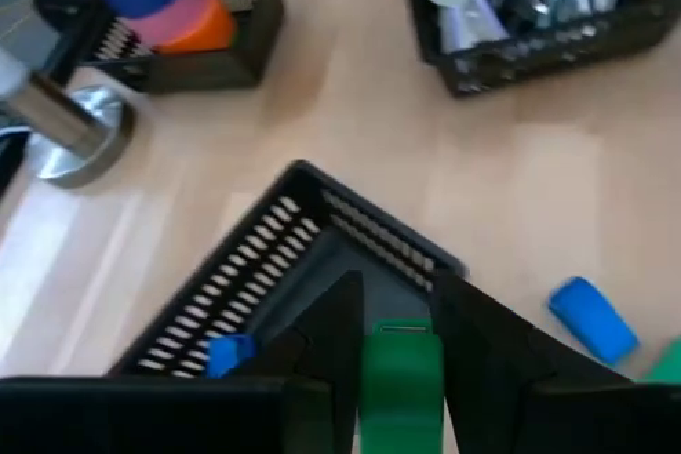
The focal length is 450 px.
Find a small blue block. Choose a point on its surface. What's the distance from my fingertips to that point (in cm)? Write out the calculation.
Where the fingertips would meet: pixel (395, 291), depth: about 11.0 cm
Small blue block: pixel (581, 307), depth: about 20.4 cm
Forward = object depth - fingertip depth = 20.4 - 11.0 = 9.4 cm
Right of the fingertips: about 9.4 cm
Down from the fingertips: about 2.4 cm
Distance = sqrt(forward^2 + right^2 + down^2) = sqrt(9.4^2 + 9.4^2 + 2.4^2) = 13.5 cm
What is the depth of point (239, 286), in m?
0.249
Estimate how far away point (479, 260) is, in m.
0.247
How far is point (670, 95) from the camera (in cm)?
25.7
